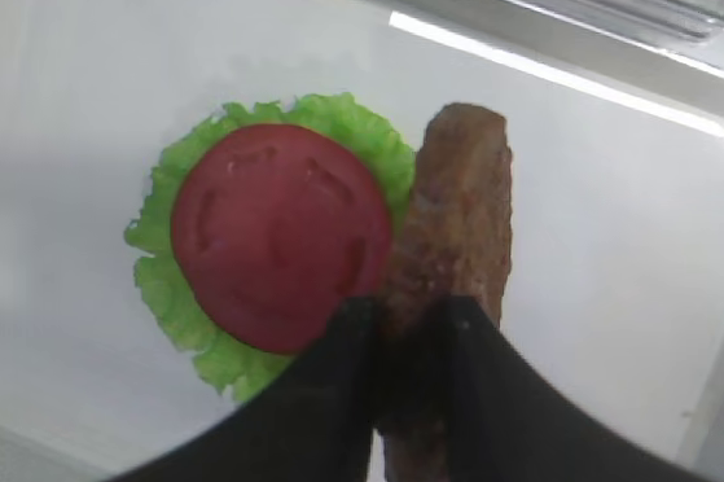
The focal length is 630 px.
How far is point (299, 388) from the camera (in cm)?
8.3
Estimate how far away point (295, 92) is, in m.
0.26
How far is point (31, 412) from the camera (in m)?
0.28
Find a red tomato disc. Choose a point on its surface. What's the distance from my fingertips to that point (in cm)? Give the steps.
Where the fingertips would meet: at (411, 389), depth ≈ 11.9 cm
Red tomato disc: at (281, 231), depth ≈ 23.4 cm
Forward = object depth - fingertip depth = 23.4 - 11.9 = 11.5 cm
Right of the fingertips ≈ -4.8 cm
Down from the fingertips ≈ -2.7 cm
Distance = sqrt(forward^2 + right^2 + down^2) = sqrt(11.5^2 + (-4.8)^2 + (-2.7)^2) = 12.8 cm
